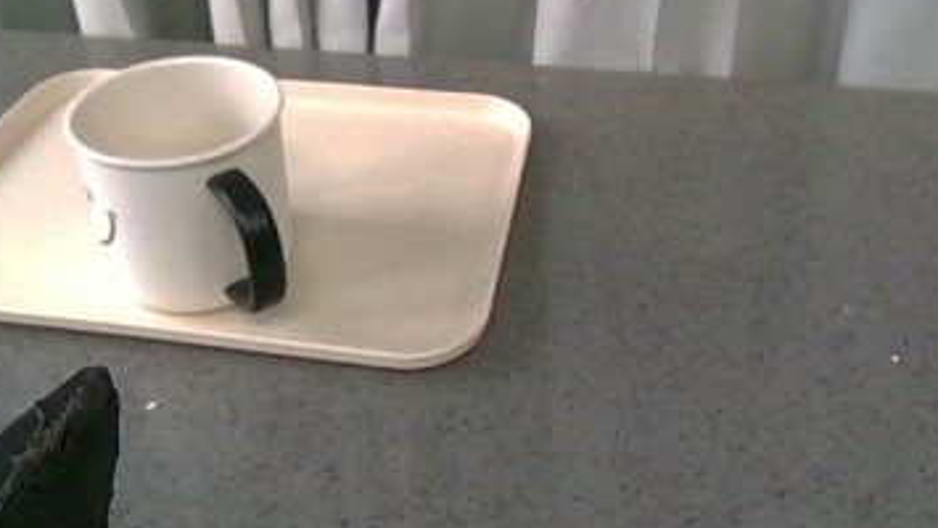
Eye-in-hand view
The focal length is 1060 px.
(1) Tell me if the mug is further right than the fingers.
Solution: No
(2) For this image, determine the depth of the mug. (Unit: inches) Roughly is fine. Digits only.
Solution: 17
